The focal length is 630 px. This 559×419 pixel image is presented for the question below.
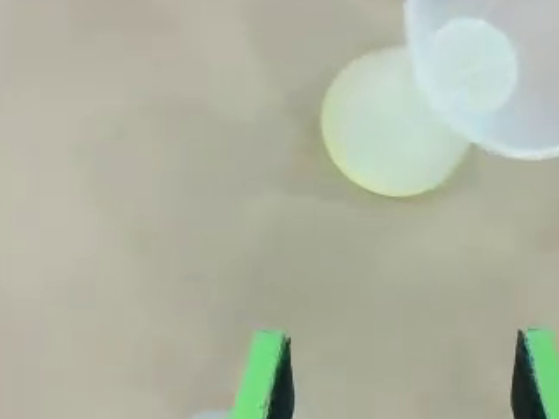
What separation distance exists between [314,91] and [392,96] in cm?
7.0

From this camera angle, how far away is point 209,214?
0.426 metres

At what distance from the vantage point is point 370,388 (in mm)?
426

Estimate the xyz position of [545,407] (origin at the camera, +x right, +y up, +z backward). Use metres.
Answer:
(0.050, -0.038, -0.108)

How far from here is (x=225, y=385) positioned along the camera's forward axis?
0.422 m

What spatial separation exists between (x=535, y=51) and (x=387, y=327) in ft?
0.760

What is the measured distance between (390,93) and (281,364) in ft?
0.925

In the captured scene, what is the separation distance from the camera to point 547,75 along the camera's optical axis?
254mm

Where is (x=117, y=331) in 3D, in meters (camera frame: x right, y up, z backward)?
(-0.113, -0.083, -0.420)

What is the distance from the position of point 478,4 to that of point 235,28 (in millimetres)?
212

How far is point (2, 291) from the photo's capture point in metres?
0.418

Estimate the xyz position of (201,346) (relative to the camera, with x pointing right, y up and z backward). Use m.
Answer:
(-0.055, -0.093, -0.422)

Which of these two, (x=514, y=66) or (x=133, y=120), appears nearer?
(x=514, y=66)

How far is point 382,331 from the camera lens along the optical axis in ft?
1.403

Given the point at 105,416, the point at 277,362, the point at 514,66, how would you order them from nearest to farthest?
1. the point at 277,362
2. the point at 514,66
3. the point at 105,416

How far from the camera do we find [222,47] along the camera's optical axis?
43.2 centimetres

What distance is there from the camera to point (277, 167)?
429 millimetres

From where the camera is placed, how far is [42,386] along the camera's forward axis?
41.6cm

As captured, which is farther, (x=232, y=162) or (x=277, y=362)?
(x=232, y=162)

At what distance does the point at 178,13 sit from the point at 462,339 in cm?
30.9

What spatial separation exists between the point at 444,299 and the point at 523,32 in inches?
8.77

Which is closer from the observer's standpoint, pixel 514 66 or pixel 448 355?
pixel 514 66

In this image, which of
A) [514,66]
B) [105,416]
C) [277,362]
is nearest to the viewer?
[277,362]
